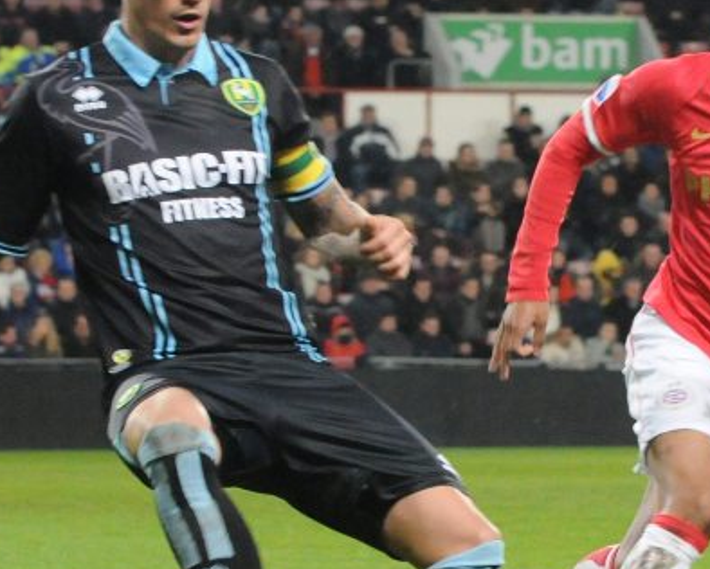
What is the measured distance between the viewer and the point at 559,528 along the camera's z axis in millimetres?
14313

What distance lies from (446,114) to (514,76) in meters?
1.36

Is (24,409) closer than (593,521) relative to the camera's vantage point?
No

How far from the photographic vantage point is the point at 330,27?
1026 inches

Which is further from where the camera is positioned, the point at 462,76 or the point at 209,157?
the point at 462,76

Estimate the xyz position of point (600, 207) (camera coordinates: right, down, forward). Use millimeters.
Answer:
(2412, -751, 24313)

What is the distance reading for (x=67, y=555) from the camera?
1269cm

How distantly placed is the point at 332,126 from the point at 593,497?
818cm

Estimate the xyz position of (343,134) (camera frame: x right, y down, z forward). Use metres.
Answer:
(-0.11, -1.45, 24.00)

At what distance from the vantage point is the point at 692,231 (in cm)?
726

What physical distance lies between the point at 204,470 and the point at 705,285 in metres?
2.36

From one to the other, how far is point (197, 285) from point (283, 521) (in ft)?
31.3

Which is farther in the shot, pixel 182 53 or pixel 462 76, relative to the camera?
pixel 462 76

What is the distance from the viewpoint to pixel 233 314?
563 cm

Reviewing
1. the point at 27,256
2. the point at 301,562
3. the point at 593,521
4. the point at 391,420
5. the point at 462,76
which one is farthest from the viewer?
the point at 462,76

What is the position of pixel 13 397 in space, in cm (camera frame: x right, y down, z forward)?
(-299, 99, 2169)

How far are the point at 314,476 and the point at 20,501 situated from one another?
11132 mm

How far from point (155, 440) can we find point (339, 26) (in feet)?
69.0

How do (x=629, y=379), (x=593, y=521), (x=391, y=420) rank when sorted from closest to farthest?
(x=391, y=420), (x=629, y=379), (x=593, y=521)

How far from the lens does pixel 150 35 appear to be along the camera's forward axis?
5.82 metres

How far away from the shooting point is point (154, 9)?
574 cm

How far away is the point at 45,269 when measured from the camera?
21.8 meters

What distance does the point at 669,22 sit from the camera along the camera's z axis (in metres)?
27.4
